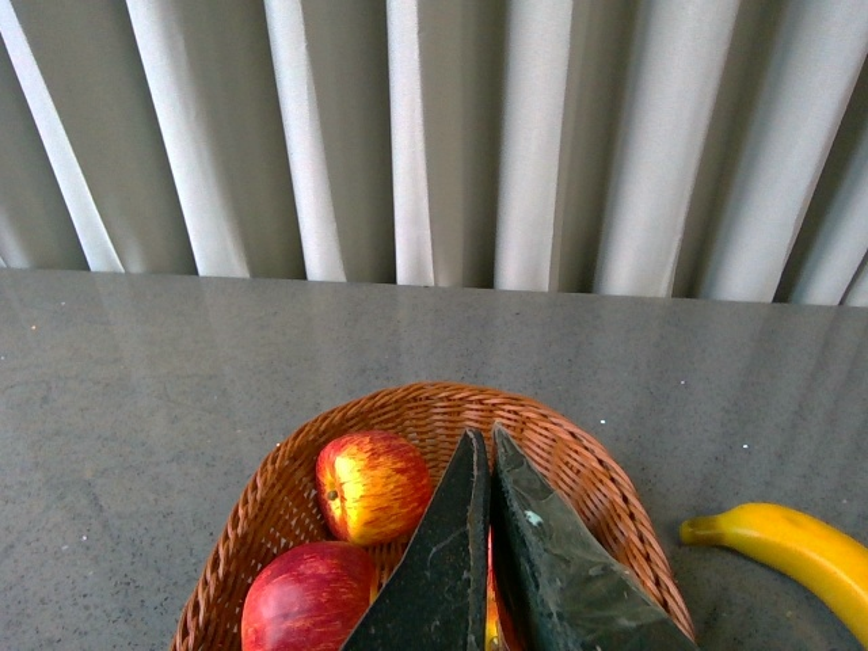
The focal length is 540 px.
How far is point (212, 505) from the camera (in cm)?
39.1
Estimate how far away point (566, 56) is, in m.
0.517
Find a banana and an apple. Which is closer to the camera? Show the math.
Banana: at (773, 535), depth ≈ 33.2 cm
Apple: at (375, 488), depth ≈ 30.0 cm
Depths: 30.0 < 33.2
Closer: apple
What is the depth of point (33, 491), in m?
0.404
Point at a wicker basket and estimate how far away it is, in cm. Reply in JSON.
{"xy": [275, 516], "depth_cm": 31.9}
